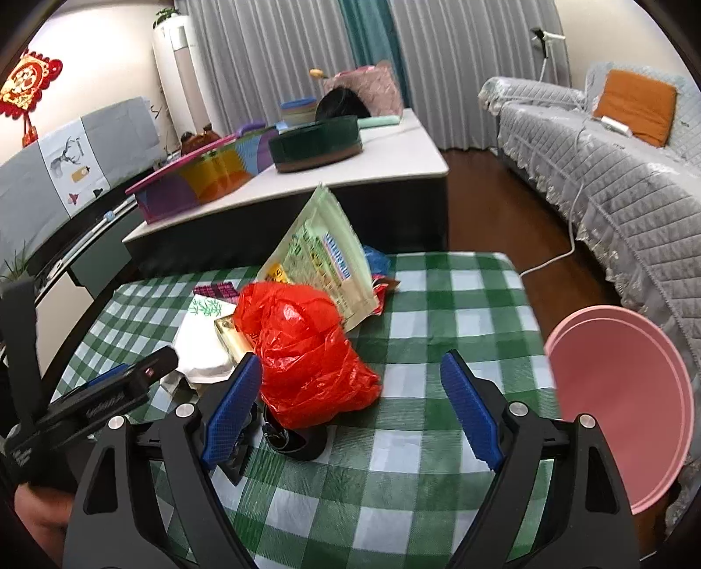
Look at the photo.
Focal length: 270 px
Comparing the green snack bag @ x=324, y=254 and the dark green round tin @ x=316, y=140, the more distant object is the dark green round tin.
Comparing the low white-topped table @ x=394, y=148 and the point at x=348, y=493, the more distant object is the low white-topped table @ x=394, y=148.
Comparing the red plastic bag @ x=306, y=350 and the point at x=156, y=193, the more distant object is the point at x=156, y=193.
Comparing the point at x=292, y=468 and the point at x=488, y=199, the more distant object is the point at x=488, y=199.
Comparing the point at x=122, y=340 and the point at x=555, y=212, the more distant object is the point at x=555, y=212.
The depth of the point at x=288, y=437 is 15.1 centimeters.
The direct distance between the low white-topped table @ x=394, y=148 and the point at x=555, y=212 works out to 99.0 centimeters.
